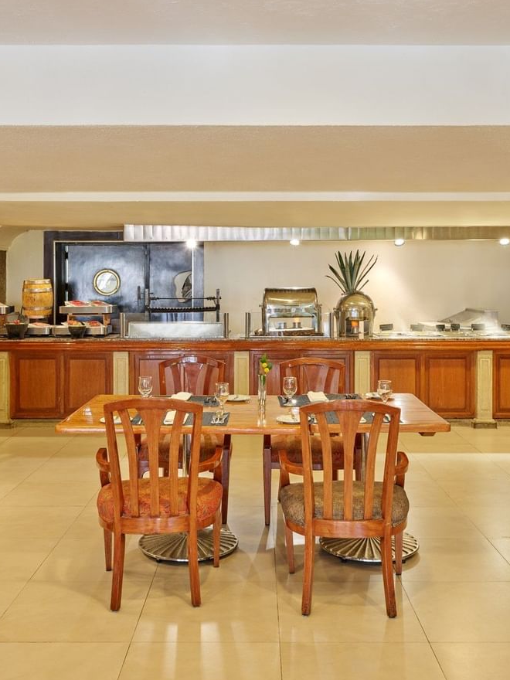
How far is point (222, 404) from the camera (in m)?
4.66
